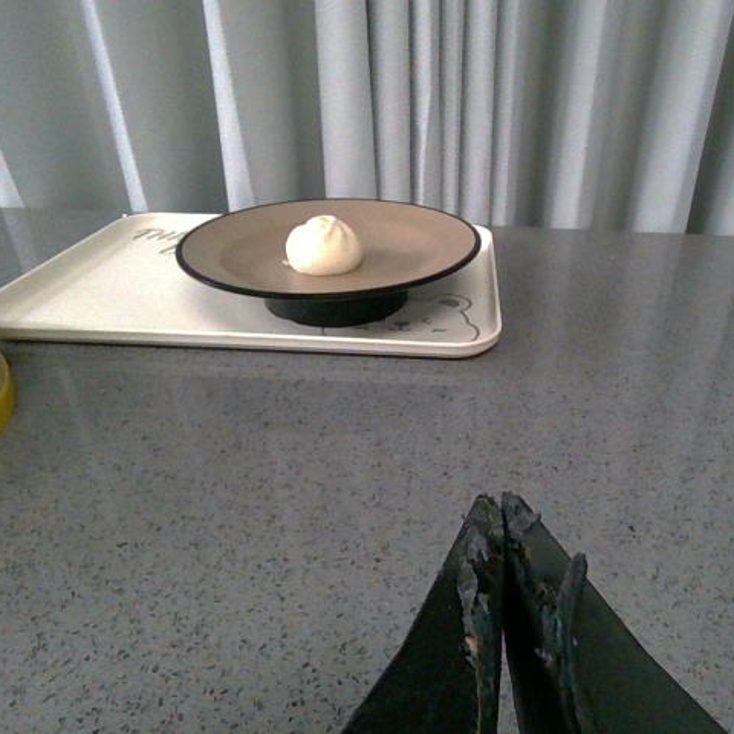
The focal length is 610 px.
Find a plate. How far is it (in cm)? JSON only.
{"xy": [415, 245], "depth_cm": 52.2}
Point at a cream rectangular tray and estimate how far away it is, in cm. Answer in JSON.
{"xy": [116, 289], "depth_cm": 51.0}
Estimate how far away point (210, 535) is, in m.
0.272
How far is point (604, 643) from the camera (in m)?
0.066
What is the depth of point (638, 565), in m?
0.262
